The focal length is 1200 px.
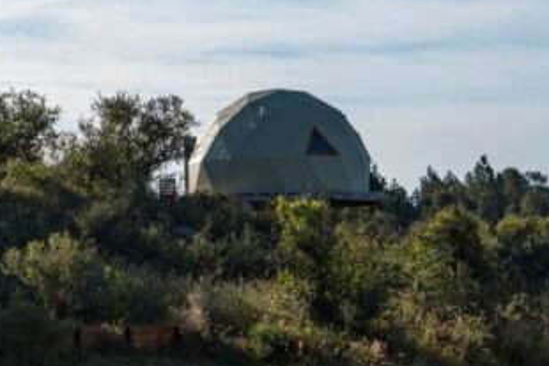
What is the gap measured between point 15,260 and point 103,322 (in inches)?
106

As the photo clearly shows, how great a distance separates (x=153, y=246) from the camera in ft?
124

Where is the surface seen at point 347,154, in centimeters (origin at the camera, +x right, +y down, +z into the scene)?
(313, -124, 5247)

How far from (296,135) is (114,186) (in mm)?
9204

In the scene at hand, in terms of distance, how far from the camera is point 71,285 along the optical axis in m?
28.1

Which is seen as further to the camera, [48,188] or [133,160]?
[133,160]

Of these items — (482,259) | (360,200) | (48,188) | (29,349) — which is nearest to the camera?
(29,349)

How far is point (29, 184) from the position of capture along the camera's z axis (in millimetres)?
41881

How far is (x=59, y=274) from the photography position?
2794 cm

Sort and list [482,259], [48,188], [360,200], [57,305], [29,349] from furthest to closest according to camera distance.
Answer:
[360,200], [48,188], [482,259], [57,305], [29,349]

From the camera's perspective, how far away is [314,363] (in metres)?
27.2

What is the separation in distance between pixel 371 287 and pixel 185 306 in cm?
481

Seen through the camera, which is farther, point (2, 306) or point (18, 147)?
point (18, 147)

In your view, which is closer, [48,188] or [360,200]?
[48,188]

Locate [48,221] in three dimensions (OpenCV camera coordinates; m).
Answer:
(-7.19, 1.27, 37.89)

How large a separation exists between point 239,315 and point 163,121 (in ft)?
97.6

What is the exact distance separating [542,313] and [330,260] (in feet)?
26.9

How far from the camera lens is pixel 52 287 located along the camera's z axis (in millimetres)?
27958

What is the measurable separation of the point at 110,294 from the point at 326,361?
211 inches

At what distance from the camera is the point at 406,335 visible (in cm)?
2979

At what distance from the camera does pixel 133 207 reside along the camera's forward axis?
41298mm

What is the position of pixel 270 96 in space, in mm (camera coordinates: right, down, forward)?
(-203, -3856, 53478)

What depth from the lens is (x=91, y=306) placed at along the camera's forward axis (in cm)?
2874
